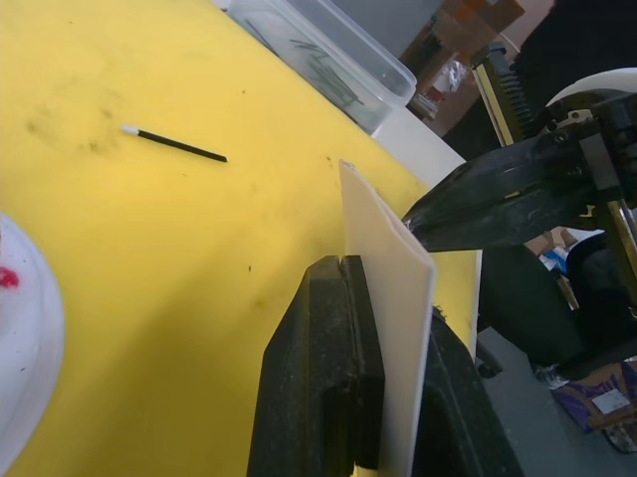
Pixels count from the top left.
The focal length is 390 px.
Query: Say whether the point at (113, 329) is located less than 30 cm from the camera that shot this.
Options: Yes | No
Result: Yes
Query: How much distance separates the camera from the point at (330, 153)?
Options: 10 cm | 32 cm | 22 cm | 15 cm
Result: 32 cm
Query: Length of the straight line joining the point at (486, 240) and the point at (113, 329)?
Options: 14 cm | 20 cm
Result: 14 cm
Query: What depth would a depth sensor at the camera report for the point at (305, 285)?
Options: 8 cm | 4 cm
Result: 8 cm
Query: Is the point at (486, 240) in excess of 20 cm from the lens?
Options: Yes | No
Result: No
Query: If I'm looking through this camera, how far away is the point at (622, 113)?
Options: 21 cm | 58 cm | 13 cm | 35 cm
Result: 13 cm
Query: Quick one: the point at (526, 112) or the point at (278, 243), which is farther out from the camera?
Options: the point at (278, 243) | the point at (526, 112)
Result: the point at (278, 243)
Query: I need the actual distance from the point at (526, 112) to the point at (278, 243), not the on-screen one.
Options: 24 cm | 14 cm
Result: 14 cm
